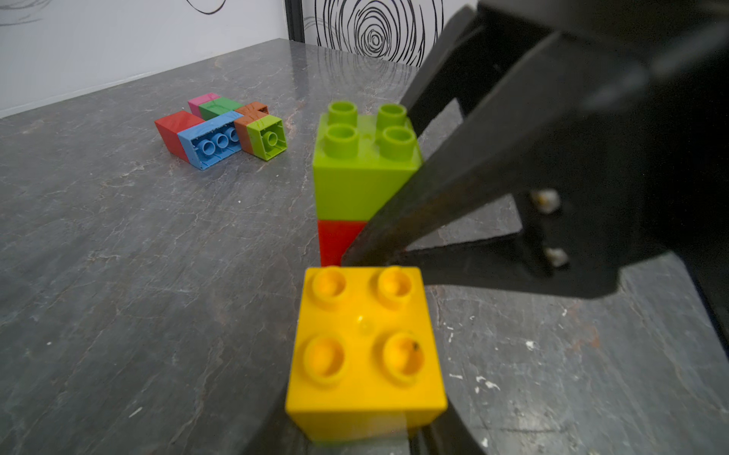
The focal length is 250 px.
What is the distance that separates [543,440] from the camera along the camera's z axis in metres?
0.127

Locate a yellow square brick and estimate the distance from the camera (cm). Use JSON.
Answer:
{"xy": [364, 350], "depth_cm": 5.7}

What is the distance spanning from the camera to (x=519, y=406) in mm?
136

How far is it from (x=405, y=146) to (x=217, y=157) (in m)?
0.266

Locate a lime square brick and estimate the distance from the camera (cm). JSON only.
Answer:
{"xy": [364, 173], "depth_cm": 7.1}

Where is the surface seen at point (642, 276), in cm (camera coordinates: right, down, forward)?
(21.8, 3.5, 19.8)

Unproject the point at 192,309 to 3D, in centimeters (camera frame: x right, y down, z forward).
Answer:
(-10.8, 4.8, 16.2)

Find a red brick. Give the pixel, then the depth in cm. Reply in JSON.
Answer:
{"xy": [338, 240], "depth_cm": 8.8}

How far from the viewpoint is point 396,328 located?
0.060 meters

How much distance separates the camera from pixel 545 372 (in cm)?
14.8

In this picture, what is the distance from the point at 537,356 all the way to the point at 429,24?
606 mm

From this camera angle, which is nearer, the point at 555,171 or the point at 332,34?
the point at 555,171

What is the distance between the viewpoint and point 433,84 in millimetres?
87

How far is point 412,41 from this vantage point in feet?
1.850

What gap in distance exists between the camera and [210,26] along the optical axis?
0.485 meters

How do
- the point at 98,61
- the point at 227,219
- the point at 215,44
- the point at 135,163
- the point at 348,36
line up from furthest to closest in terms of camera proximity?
the point at 348,36
the point at 215,44
the point at 98,61
the point at 135,163
the point at 227,219

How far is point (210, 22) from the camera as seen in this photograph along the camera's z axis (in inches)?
18.96

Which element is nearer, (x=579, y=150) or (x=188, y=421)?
(x=579, y=150)

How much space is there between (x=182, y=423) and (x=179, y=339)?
43 mm

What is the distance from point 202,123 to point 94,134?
0.154 metres
